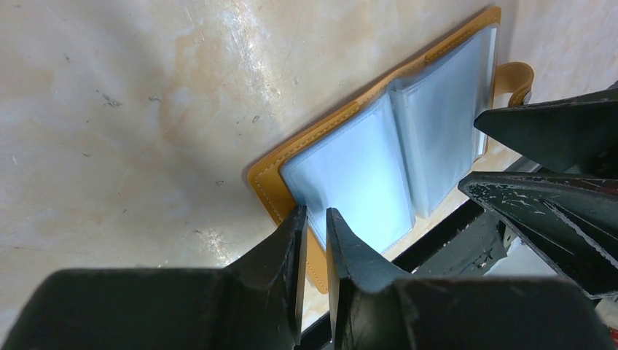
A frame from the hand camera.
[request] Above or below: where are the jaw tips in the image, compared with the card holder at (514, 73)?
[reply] In the image, the jaw tips are below the card holder at (514, 73).
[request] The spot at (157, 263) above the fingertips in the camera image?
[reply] No.
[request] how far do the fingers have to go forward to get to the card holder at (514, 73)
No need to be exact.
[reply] It's 9 cm.
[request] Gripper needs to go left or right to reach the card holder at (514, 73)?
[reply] Right, judging by the image.
